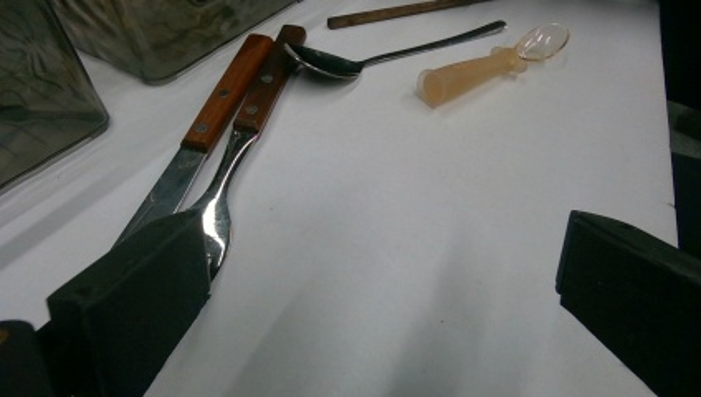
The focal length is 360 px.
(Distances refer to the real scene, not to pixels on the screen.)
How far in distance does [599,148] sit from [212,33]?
0.760 feet

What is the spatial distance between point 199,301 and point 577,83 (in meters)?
0.264

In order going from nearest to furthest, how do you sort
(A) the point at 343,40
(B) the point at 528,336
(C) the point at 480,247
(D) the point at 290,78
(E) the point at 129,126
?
1. (B) the point at 528,336
2. (C) the point at 480,247
3. (E) the point at 129,126
4. (D) the point at 290,78
5. (A) the point at 343,40

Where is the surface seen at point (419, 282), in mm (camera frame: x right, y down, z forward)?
(27, 33, 140)

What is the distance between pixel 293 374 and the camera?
11.6 cm

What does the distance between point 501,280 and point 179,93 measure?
18.5 centimetres

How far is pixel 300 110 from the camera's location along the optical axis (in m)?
0.195

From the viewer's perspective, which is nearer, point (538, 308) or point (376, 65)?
point (538, 308)

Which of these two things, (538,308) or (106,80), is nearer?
(538,308)

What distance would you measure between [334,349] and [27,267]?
0.377 feet

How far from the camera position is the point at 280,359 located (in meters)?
0.118

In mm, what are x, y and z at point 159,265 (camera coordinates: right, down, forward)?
(-38, 13, 71)

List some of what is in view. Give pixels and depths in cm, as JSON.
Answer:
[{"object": "wood-handled knife", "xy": [215, 103], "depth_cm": 17.7}]

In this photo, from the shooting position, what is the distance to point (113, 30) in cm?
17.7

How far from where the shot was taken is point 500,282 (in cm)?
14.4

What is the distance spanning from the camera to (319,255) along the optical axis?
143 millimetres

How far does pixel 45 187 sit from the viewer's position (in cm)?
15.0

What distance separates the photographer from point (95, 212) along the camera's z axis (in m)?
0.145
